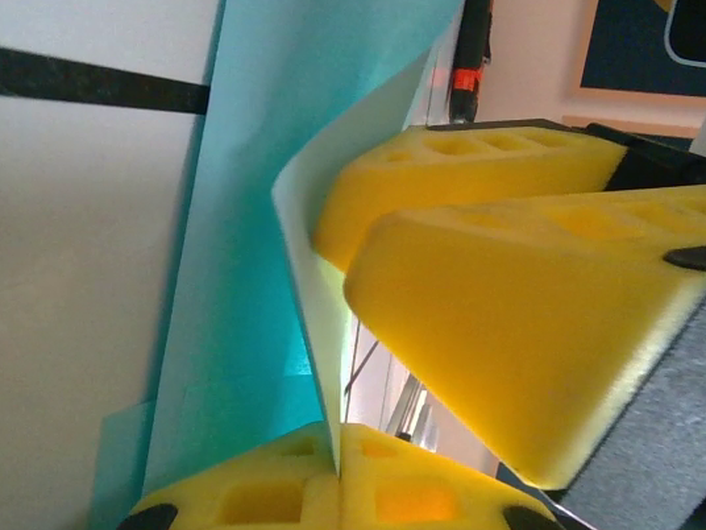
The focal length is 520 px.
please estimate depth for point (410, 298)
[centimeters] Round it. Just the number. -> 7
Tell me which of point (545, 355) and point (626, 70) is more distant from the lens. -> point (626, 70)
distance from camera to point (182, 318) (centimeters)? Round it. Just the number. -> 8
